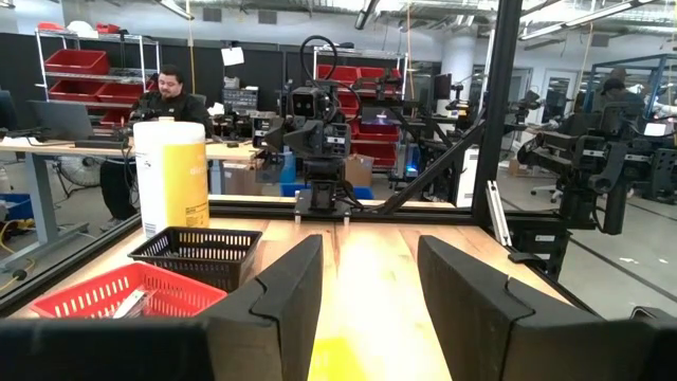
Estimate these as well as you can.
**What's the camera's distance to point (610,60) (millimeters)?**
4612

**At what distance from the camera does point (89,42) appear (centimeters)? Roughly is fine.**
399

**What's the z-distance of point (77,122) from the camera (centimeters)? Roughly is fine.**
213

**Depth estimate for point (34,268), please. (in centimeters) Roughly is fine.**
216

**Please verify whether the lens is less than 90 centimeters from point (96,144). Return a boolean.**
false

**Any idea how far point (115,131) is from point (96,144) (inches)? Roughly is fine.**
9

